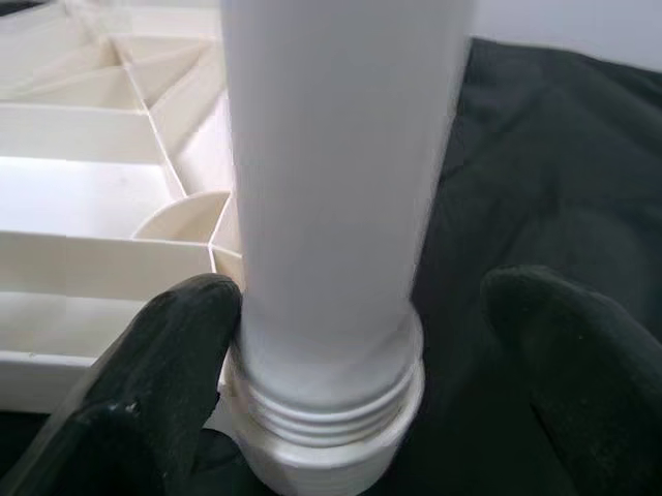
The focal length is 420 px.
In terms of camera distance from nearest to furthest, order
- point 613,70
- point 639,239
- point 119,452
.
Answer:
point 119,452 < point 639,239 < point 613,70

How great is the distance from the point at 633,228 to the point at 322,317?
197 mm

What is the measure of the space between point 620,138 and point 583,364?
0.880 ft

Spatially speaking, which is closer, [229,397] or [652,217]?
[229,397]

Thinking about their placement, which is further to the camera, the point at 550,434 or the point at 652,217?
the point at 652,217

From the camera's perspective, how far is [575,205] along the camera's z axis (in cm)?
21.7

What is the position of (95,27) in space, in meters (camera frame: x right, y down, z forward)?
(-0.191, -0.176, 0.338)

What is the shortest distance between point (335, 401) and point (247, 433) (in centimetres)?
2.2

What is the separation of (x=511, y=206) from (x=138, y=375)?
19.9 cm

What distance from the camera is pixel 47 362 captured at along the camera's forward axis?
0.106 m

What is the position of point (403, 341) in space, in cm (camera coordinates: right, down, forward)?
(1.6, 2.1, 8.9)

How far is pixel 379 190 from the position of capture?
0.063 meters

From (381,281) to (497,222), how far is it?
14.6 cm

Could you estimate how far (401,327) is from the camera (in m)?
0.088

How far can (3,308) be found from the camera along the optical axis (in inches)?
6.08

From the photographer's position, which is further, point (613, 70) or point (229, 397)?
point (613, 70)

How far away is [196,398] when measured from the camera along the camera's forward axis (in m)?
0.073

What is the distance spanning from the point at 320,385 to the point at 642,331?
0.188 ft

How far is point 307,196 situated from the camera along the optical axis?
6.3 cm

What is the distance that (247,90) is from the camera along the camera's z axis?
62mm

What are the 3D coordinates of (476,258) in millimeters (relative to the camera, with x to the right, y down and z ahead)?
(64, 6, 183)

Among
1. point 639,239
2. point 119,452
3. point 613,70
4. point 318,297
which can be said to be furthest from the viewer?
point 613,70

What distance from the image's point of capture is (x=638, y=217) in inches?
8.29
